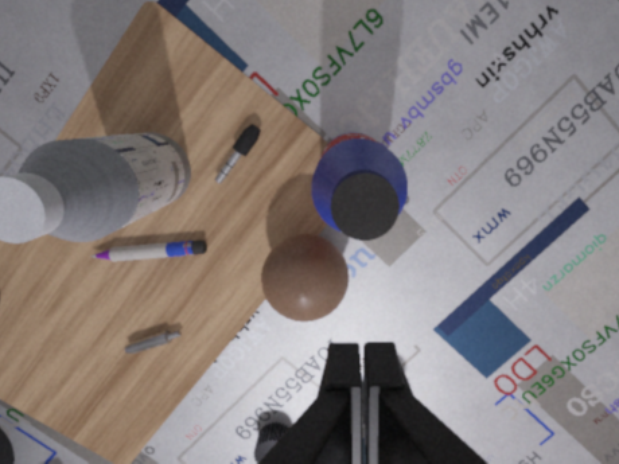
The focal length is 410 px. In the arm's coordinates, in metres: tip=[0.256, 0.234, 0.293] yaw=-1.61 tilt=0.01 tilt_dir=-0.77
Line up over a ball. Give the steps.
Ball: pixel (304, 277)
Spot straight below the gripper: (346, 201)
Offset right in the image ≈ -0.029 m
Offset up in the image ≈ -0.039 m
Image right, in the arm's axes = (cos(yaw), sin(yaw)) = (cos(-1.61), sin(-1.61)) = (-0.039, -0.999)
Image up, in the arm's axes = (-sin(yaw), cos(yaw)) = (0.999, -0.039)
Move = offset right × image right + offset up × image up = -0.029 × (-0.039, -0.999) + (-0.039) × (0.999, -0.039) = (-0.038, 0.030) m
New position = tip + move = (0.256, 0.234) + (-0.038, 0.030) = (0.218, 0.264) m
Length of the move = √((-0.038)² + 0.030²) = 0.048 m
Lined up to begin with (within 0.02 m)? 0.048 ≥ 0.02, so no
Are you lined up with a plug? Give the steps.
Plug: pixel (240, 149)
Spot straight below the gripper: (346, 201)
Offset right in the image ≈ -0.080 m
Offset up in the image ≈ 0.043 m
Image right, in the arm's axes = (cos(yaw), sin(yaw)) = (cos(-1.61), sin(-1.61)) = (-0.039, -0.999)
Image up, in the arm's axes = (-sin(yaw), cos(yaw)) = (0.999, -0.039)
Move = offset right × image right + offset up × image up = -0.080 × (-0.039, -0.999) + 0.043 × (0.999, -0.039) = (0.046, 0.078) m
New position = tip + move = (0.256, 0.234) + (0.046, 0.078) = (0.302, 0.312) m
Length of the move = √(0.046² + 0.078²) = 0.091 m
Lined up (within 0.02 m)? 0.091 ≥ 0.02, so no
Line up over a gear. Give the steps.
Gear: pixel (268, 439)
Spot straight below the gripper: (346, 201)
Offset right in the image ≈ -0.071 m
Offset up in the image ≈ -0.211 m
Image right, in the arm's axes = (cos(yaw), sin(yaw)) = (cos(-1.61), sin(-1.61)) = (-0.039, -0.999)
Image up, in the arm's axes = (-sin(yaw), cos(yaw)) = (0.999, -0.039)
Move = offset right × image right + offset up × image up = -0.071 × (-0.039, -0.999) + (-0.211) × (0.999, -0.039) = (-0.208, 0.079) m
New position = tip + move = (0.256, 0.234) + (-0.208, 0.079) = (0.048, 0.313) m
Length of the move = √((-0.208)² + 0.079²) = 0.222 m
Lined up to begin with (within 0.02 m)? 0.222 ≥ 0.02, so no
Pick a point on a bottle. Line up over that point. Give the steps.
Bottle: pixel (359, 191)
Spot straight below the gripper: (346, 201)
Offset right in the image ≈ 0.004 m
Offset up in the image ≈ 0.036 m
Image right, in the arm's axes = (cos(yaw), sin(yaw)) = (cos(-1.61), sin(-1.61)) = (-0.039, -0.999)
Image up, in the arm's axes = (-sin(yaw), cos(yaw)) = (0.999, -0.039)
Move = offset right × image right + offset up × image up = 0.004 × (-0.039, -0.999) + 0.036 × (0.999, -0.039) = (0.036, -0.005) m
New position = tip + move = (0.256, 0.234) + (0.036, -0.005) = (0.292, 0.229) m
Length of the move = √(0.036² + (-0.005)²) = 0.036 m
Lined up to begin with (within 0.02 m)? 0.036 ≥ 0.02, so no
